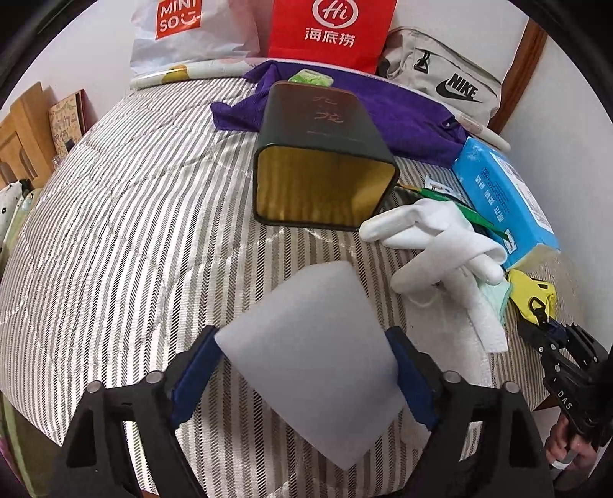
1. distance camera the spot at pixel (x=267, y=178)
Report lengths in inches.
4.7 in
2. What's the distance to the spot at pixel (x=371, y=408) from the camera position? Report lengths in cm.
8.6 cm
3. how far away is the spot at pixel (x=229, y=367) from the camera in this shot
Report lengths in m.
0.109 m
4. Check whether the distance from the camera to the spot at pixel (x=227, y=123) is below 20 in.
Yes
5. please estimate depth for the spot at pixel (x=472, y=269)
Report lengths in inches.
4.8 in
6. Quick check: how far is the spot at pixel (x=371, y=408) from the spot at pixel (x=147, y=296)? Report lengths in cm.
13.4 cm
